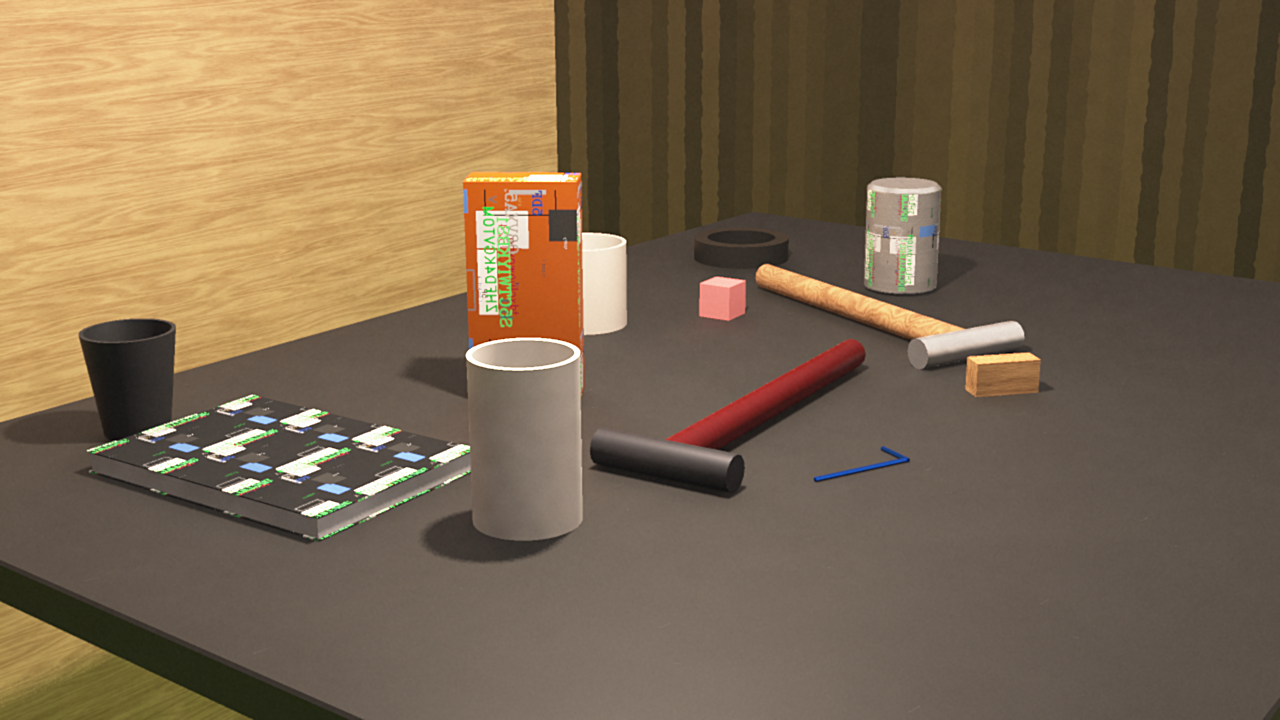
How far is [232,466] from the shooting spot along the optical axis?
107.8 cm

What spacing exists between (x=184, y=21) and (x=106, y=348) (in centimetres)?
66.3

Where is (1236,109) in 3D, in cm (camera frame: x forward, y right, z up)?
(415.1, 157.7, 66.2)

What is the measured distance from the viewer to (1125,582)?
0.926m

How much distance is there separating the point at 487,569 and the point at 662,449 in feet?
0.604

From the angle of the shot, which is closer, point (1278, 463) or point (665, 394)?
point (1278, 463)

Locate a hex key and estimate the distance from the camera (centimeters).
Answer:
[868, 467], 110.8 centimeters

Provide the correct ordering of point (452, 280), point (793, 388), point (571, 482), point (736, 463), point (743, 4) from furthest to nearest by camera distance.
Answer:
point (743, 4) > point (452, 280) > point (793, 388) > point (736, 463) > point (571, 482)

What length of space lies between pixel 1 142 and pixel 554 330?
0.667 metres

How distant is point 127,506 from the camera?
3.452ft

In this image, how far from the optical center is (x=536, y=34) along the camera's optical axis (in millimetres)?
2145

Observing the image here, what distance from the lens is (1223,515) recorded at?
1025mm

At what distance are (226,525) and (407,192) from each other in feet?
3.395

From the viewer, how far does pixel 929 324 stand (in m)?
1.398

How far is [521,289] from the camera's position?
4.074 feet

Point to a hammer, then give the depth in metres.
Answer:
(722, 427), 1.139 metres

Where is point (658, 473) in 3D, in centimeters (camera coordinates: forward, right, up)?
(108.7, 1.3, -7.9)

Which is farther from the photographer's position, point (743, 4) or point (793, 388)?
point (743, 4)

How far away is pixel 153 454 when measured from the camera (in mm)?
1103
